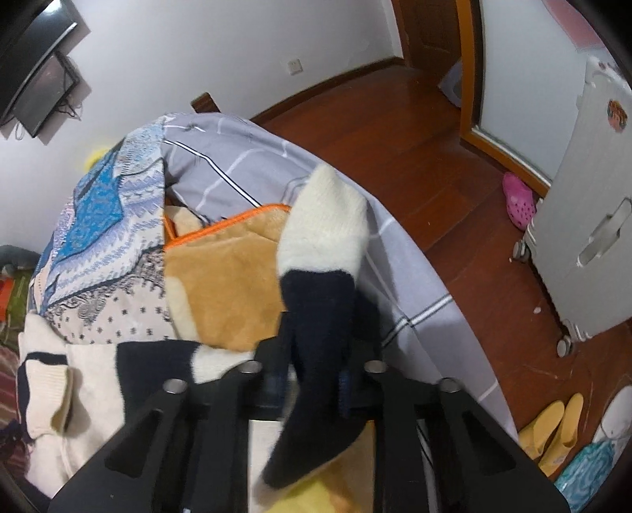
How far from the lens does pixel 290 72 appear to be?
1.156 m

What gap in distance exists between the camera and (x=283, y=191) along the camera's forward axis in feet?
0.769

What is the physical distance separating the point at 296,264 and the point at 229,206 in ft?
0.438

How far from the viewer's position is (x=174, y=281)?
18.8 centimetres

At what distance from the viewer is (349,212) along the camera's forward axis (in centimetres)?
18.6

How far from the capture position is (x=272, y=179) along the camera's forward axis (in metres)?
0.243

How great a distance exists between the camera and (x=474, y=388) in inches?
5.57

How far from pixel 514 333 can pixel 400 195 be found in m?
0.587

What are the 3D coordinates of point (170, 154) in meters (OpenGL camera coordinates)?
(-0.232, 0.181, -0.334)

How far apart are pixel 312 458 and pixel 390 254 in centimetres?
16.1

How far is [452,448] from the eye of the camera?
0.042m

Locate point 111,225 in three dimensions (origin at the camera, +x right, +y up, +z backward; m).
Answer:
(-0.294, 0.054, -0.275)

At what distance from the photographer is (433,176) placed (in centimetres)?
77.9

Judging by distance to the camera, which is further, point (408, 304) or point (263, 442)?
point (408, 304)

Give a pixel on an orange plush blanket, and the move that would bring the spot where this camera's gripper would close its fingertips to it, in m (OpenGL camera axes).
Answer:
[225, 284], offset (-0.067, 0.019, -0.054)

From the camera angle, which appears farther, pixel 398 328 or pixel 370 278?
pixel 370 278

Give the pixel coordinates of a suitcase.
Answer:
(584,221)

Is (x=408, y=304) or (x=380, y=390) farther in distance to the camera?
(x=408, y=304)

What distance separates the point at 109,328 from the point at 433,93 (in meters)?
1.652
